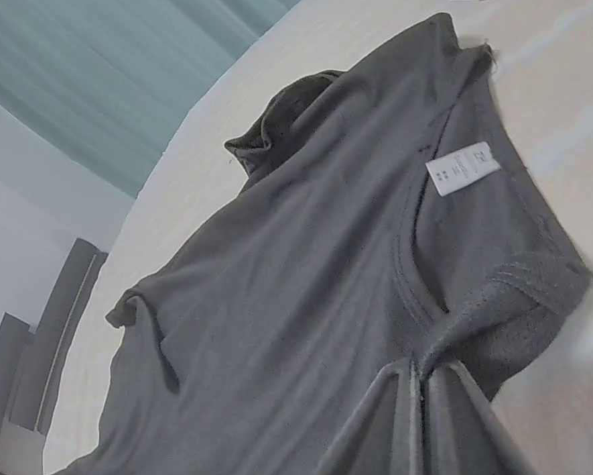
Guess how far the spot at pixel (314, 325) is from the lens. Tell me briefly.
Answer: Estimated at 0.185 m.
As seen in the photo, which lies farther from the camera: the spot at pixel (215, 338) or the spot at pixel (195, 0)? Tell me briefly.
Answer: I think the spot at pixel (195, 0).
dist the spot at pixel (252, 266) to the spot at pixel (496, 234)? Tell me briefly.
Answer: approx 0.182 m
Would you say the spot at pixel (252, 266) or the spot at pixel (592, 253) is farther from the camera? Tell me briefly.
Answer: The farther one is the spot at pixel (252, 266).
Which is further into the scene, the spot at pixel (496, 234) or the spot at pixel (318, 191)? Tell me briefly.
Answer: That's the spot at pixel (318, 191).
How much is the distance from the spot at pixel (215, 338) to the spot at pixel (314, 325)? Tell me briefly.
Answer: Somewhere around 0.114 m.
